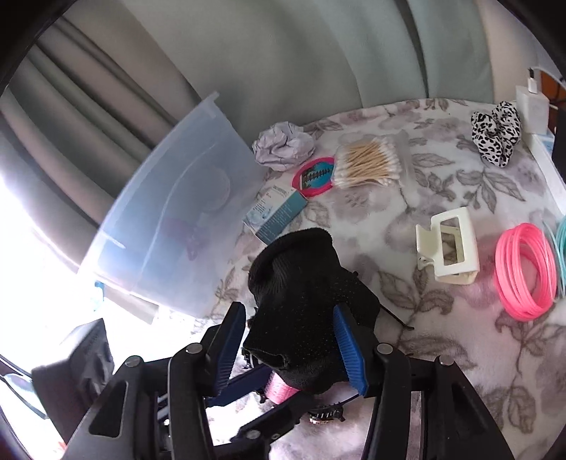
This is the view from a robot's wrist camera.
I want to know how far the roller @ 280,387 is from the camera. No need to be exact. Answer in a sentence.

The camera sees the roller @ 280,387 at a depth of 14 cm.

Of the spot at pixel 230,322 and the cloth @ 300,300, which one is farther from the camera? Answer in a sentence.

Comparing the spot at pixel 230,322 and the cloth @ 300,300, the more distant object is the cloth @ 300,300.

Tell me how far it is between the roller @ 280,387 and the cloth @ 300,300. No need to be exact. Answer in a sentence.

The segment joining the roller @ 280,387 and the cloth @ 300,300 has a length of 7 cm.

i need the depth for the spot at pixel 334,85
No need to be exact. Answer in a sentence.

The spot at pixel 334,85 has a depth from the camera of 26 cm.

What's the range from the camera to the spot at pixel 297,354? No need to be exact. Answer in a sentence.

The camera is separated from the spot at pixel 297,354 by 11 cm.

